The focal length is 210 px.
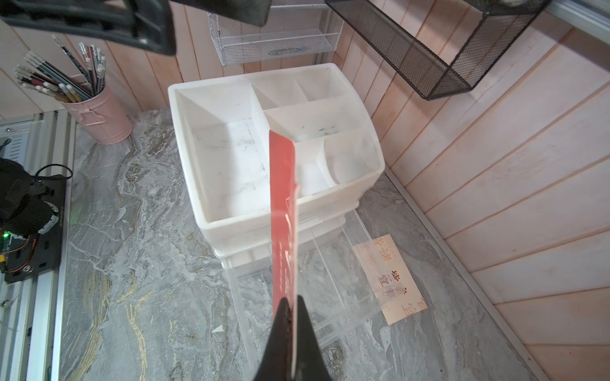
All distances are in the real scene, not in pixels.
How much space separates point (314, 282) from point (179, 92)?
14.58 inches

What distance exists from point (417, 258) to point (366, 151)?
301 mm

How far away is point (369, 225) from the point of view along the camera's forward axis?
489 millimetres

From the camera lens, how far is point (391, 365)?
0.36m

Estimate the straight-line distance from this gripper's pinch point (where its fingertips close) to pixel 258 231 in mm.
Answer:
186

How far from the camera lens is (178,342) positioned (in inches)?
13.65

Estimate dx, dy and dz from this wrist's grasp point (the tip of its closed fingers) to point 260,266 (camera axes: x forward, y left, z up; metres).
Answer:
(0.323, 0.064, -0.093)

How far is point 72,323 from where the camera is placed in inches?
13.53

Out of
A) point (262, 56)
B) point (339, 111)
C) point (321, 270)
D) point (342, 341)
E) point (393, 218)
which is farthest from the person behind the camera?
point (262, 56)

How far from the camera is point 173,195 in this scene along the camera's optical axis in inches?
18.81

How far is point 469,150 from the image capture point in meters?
0.43

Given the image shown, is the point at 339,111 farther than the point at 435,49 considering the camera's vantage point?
No

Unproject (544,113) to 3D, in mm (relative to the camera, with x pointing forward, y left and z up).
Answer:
(329, -390, 107)

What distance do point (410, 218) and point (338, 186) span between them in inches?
13.19

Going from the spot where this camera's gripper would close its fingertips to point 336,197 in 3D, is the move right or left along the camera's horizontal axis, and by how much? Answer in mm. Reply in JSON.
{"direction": "right", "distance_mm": 57}

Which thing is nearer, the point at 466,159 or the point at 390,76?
the point at 466,159

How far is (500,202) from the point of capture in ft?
1.33

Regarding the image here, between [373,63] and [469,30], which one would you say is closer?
[469,30]

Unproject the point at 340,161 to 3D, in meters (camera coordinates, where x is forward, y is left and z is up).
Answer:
(0.300, -0.067, 0.035)

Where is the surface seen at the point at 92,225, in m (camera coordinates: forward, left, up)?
(0.425, 0.400, -0.071)

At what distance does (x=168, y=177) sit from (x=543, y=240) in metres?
0.74

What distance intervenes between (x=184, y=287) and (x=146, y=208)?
0.18 m

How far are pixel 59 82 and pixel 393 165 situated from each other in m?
0.79

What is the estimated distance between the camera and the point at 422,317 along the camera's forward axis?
400 millimetres

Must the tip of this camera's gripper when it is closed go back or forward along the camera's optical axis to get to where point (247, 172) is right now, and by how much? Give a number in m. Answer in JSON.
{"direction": "forward", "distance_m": 0.190}

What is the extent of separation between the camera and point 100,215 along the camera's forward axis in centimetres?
43.8

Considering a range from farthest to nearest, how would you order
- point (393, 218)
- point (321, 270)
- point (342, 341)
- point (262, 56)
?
point (262, 56)
point (393, 218)
point (321, 270)
point (342, 341)
